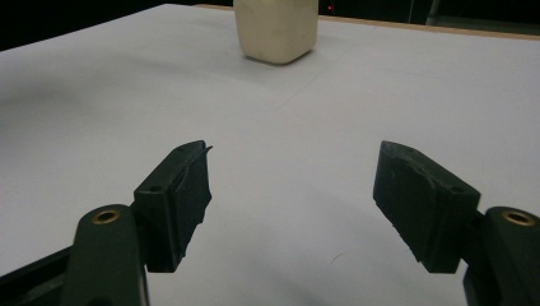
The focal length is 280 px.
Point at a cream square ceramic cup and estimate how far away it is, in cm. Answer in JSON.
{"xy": [277, 22], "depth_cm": 29.3}
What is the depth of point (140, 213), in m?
0.069
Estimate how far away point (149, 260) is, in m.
0.072
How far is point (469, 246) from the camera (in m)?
0.068
